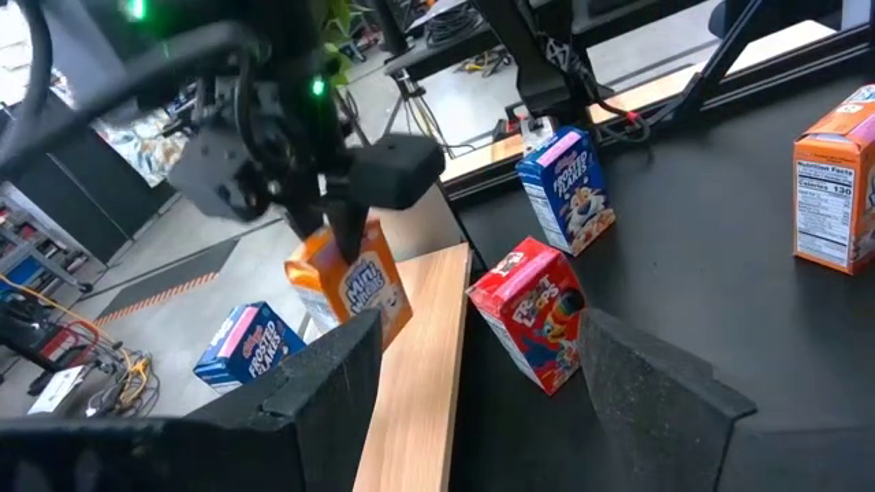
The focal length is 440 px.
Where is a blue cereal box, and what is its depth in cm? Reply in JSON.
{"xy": [561, 171], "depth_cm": 45.3}
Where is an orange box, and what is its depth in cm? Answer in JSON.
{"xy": [834, 155], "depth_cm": 29.6}
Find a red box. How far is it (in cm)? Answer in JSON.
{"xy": [527, 295], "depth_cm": 33.8}
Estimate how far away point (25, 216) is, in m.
4.168
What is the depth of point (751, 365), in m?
0.332
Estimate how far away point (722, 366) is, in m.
0.341
